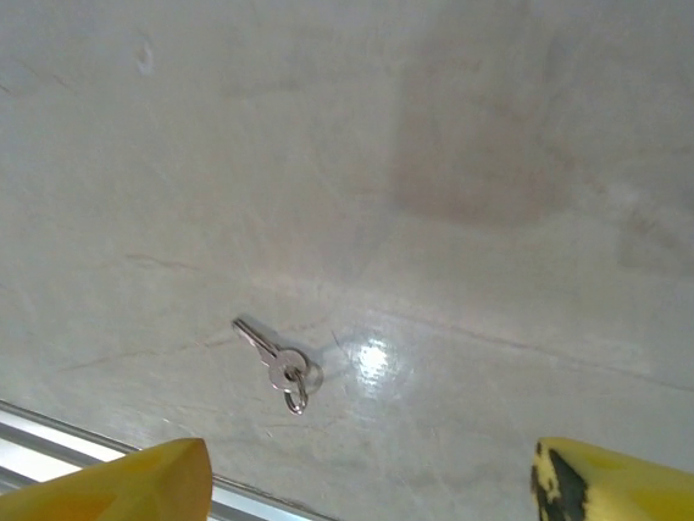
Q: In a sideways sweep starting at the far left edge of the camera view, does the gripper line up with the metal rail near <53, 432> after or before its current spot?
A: Before.
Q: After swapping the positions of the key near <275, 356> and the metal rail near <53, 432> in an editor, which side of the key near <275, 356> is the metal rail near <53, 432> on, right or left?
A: Right.
